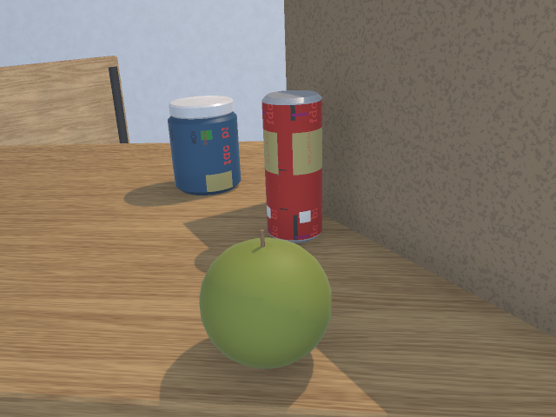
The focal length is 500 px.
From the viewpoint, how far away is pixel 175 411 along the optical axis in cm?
28.2

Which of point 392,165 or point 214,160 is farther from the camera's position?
point 214,160

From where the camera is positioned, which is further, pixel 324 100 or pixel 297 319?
pixel 324 100

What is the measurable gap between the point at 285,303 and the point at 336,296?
0.118 metres

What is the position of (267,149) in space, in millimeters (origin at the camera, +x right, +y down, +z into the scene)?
(-10, -52, 446)

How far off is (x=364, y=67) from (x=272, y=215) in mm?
153

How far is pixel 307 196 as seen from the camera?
0.450 m

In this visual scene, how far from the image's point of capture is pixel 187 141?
573 millimetres

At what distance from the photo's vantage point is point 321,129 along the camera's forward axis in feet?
1.452

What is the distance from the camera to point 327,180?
51.1 centimetres

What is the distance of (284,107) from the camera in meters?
0.420

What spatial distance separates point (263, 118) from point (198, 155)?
0.159 m

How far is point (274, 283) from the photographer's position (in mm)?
272

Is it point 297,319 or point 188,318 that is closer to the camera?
point 297,319

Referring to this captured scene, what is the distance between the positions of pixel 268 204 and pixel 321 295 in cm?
19.3

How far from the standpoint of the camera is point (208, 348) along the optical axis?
1.067 ft

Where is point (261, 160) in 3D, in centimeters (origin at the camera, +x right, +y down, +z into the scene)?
(-2.4, -7.1, 73.5)
